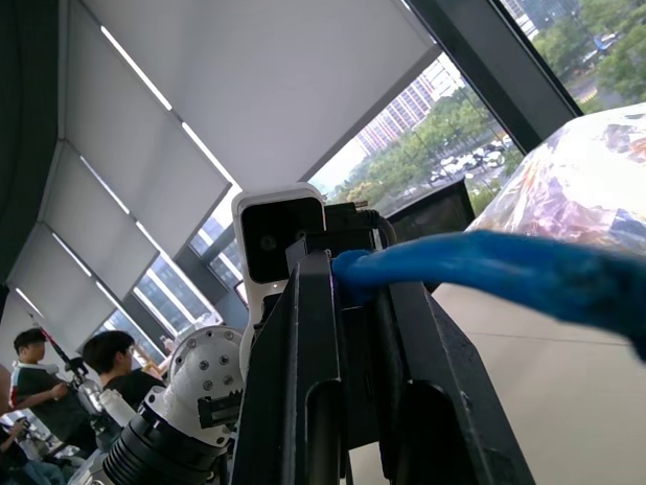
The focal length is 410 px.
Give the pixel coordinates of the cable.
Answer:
(485, 269)

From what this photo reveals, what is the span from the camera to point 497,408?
0.208 feet

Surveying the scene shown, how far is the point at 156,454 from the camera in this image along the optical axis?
23.4cm

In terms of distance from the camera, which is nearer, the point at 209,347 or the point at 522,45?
the point at 209,347

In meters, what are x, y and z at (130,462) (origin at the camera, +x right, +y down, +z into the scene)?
(-0.111, 0.127, 0.232)

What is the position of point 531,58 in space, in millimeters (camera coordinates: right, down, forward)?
(645, -572, 1279)

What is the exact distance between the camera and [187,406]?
0.234m

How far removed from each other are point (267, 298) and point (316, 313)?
0.134m

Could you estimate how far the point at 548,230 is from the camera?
1.285ft

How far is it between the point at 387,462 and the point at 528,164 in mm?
505

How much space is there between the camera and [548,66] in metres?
1.298

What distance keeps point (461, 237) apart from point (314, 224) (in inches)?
4.86

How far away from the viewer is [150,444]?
0.236 meters

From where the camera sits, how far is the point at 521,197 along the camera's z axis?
18.00 inches

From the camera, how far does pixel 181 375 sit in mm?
240

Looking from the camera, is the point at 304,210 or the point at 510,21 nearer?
the point at 304,210

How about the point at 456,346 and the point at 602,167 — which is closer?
the point at 456,346

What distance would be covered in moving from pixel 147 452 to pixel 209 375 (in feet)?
0.178
